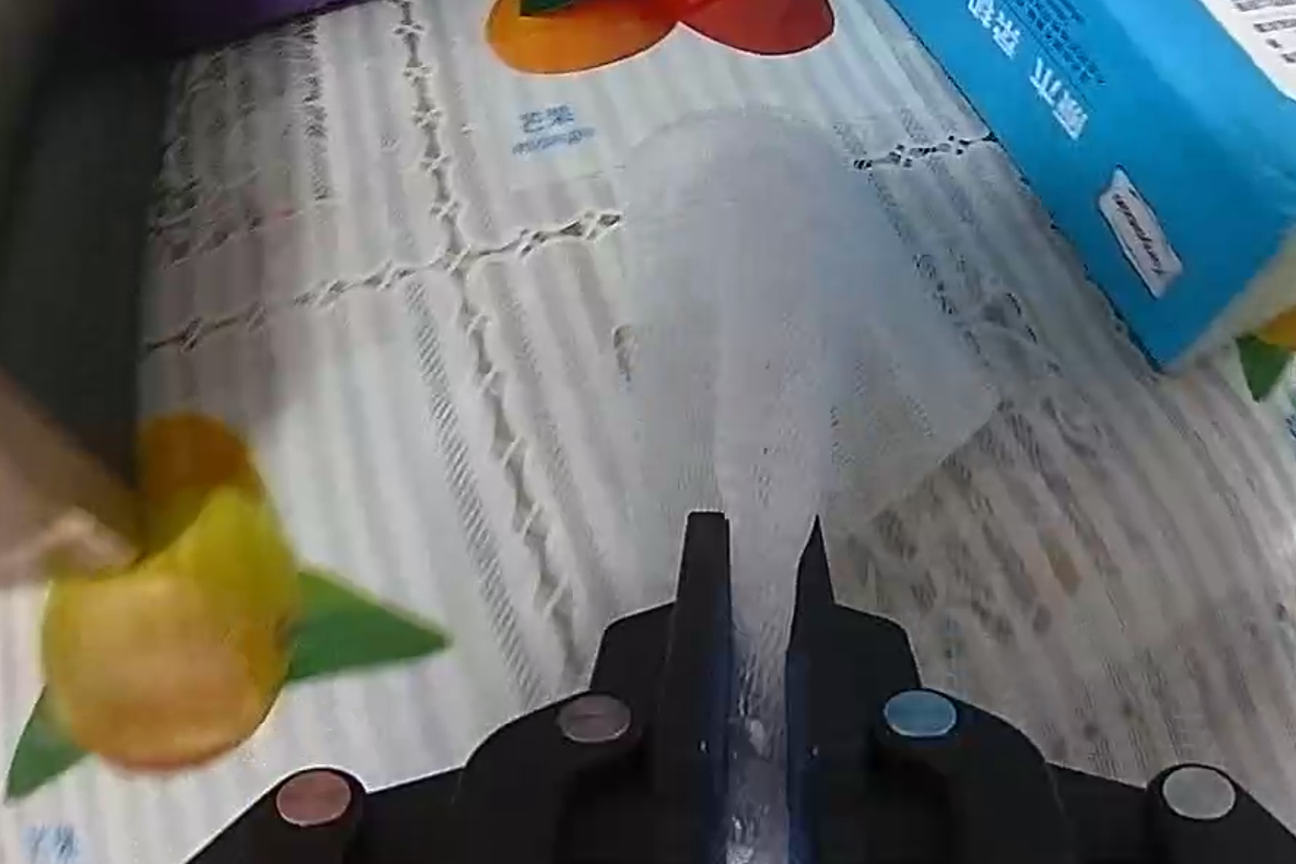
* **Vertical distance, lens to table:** 5.4 inches.
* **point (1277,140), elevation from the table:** 2.2 inches.
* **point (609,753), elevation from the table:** 2.2 inches.
